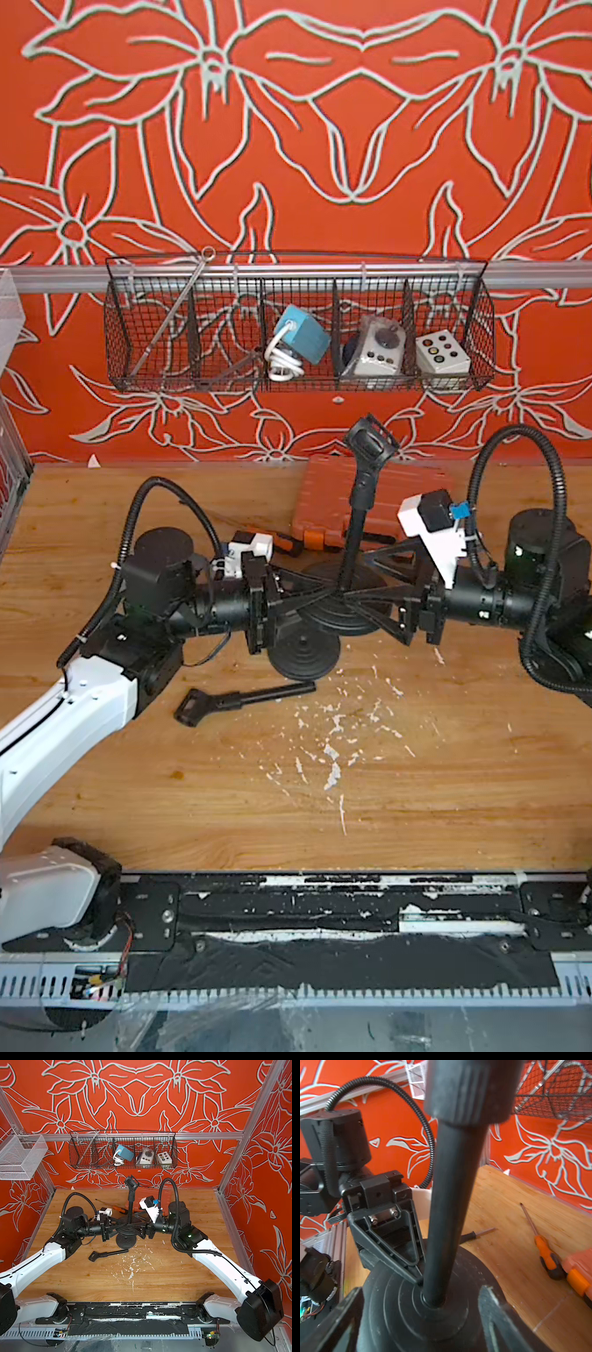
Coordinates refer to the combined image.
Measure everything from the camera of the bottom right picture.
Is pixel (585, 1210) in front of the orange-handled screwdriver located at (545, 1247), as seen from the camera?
no
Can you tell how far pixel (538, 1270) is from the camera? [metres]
around 0.43 metres
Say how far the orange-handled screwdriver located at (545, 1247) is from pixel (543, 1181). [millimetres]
around 301 millimetres
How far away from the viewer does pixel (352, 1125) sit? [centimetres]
around 18 centimetres
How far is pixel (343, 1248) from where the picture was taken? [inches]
around 22 inches
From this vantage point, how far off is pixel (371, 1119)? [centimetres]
around 56 centimetres
